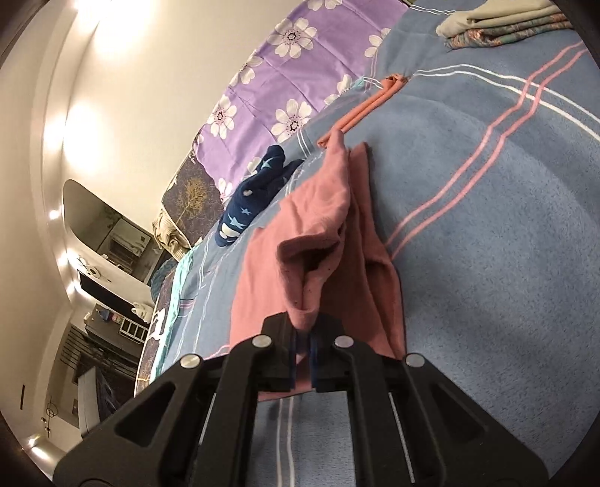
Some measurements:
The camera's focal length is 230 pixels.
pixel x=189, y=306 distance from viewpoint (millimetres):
761
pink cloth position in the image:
x=318, y=239
